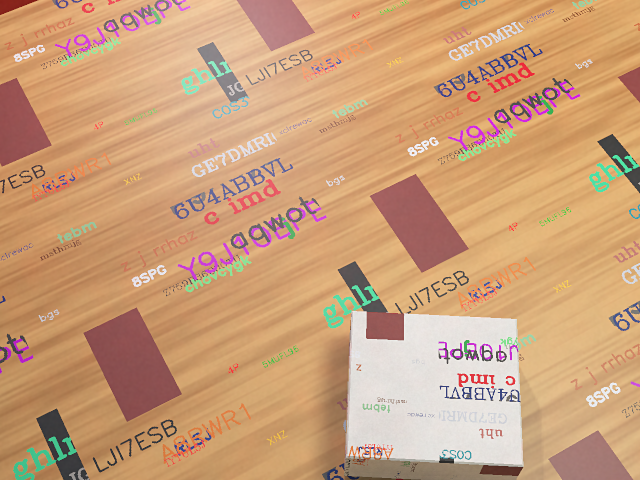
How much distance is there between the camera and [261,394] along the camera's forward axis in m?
0.521

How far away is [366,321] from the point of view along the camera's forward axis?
509 millimetres

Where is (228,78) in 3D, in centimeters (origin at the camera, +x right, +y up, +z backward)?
(-5.3, 9.4, -61.6)

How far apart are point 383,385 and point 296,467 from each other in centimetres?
5.9

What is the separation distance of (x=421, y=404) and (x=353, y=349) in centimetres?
4.1

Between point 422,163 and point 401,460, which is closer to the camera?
point 401,460

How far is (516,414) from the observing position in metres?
0.486

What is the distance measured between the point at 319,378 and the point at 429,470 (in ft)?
0.243

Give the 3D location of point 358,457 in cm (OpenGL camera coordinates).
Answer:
(1.7, -9.8, -47.6)

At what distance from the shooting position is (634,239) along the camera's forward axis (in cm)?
56.6

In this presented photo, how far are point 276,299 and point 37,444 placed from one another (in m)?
0.138

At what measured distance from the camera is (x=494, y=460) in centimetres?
47.6

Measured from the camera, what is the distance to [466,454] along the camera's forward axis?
47.7cm

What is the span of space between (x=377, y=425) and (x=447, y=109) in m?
0.207

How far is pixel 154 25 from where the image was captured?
63.5 centimetres

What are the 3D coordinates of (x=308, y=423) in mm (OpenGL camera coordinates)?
(-6, -89, -514)

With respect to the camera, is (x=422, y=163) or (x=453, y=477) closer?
(x=453, y=477)

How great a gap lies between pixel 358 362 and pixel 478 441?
6.6cm

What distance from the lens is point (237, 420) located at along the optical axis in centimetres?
51.4

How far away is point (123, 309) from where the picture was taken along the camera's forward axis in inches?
21.38
